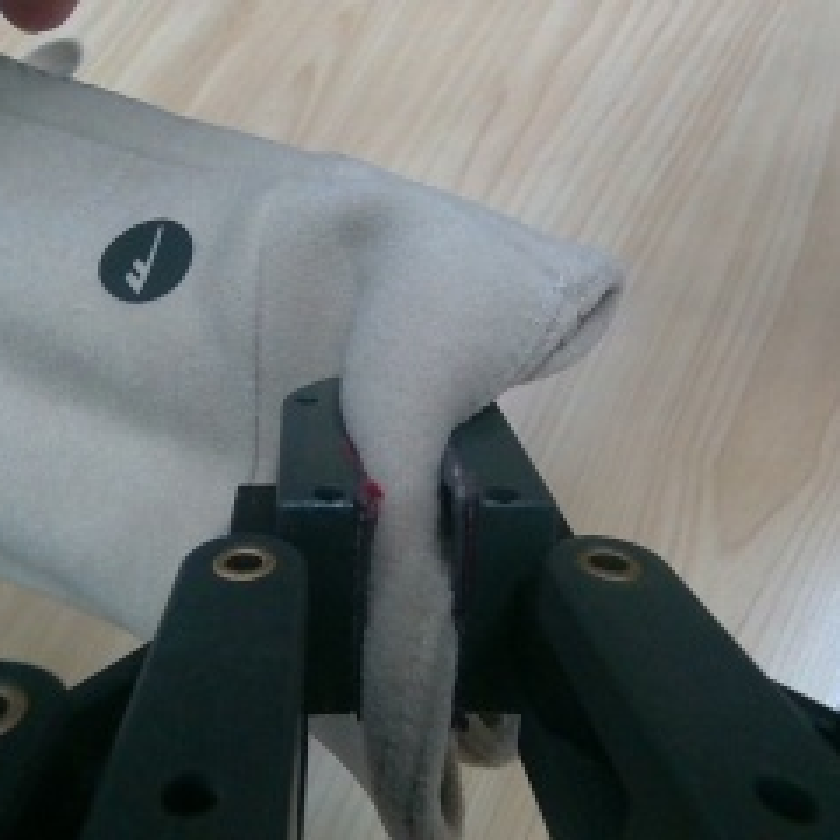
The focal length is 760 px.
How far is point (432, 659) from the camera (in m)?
0.08
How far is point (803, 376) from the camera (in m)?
0.21
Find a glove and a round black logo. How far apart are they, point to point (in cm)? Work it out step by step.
Glove: pixel (47, 281), depth ≈ 14.0 cm
Round black logo: pixel (148, 253), depth ≈ 13.8 cm
Difference in the image plane ≈ 2.0 cm
Depth difference = 14.0 − 13.8 = 0.2 cm
Distance = √(difference in the image plane² + depth difference²) = √(2.0² + 0.2²) = 2.0 cm
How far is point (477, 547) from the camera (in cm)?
7.8
